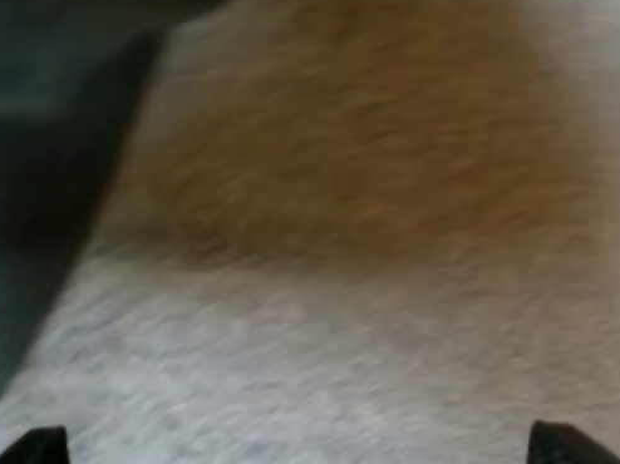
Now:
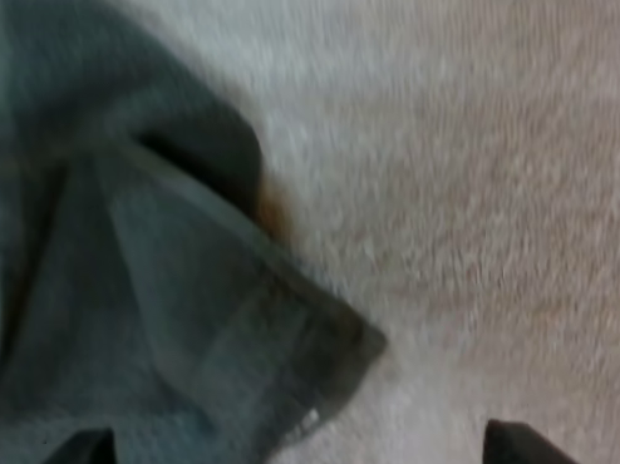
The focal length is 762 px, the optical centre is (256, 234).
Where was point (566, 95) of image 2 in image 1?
out of view
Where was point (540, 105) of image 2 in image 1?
out of view
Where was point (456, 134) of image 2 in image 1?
out of view
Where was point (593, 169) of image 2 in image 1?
out of view
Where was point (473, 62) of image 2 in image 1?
out of view
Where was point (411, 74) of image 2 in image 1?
out of view
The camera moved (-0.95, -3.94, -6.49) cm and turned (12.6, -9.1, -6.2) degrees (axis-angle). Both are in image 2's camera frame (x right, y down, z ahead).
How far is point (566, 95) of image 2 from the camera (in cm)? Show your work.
Match in image 1: out of view, so can't triangulate
Depth by eye ≈ 27.5 cm
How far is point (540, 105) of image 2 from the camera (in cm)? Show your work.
Match in image 1: out of view, so can't triangulate
Depth by eye ≈ 27.5 cm
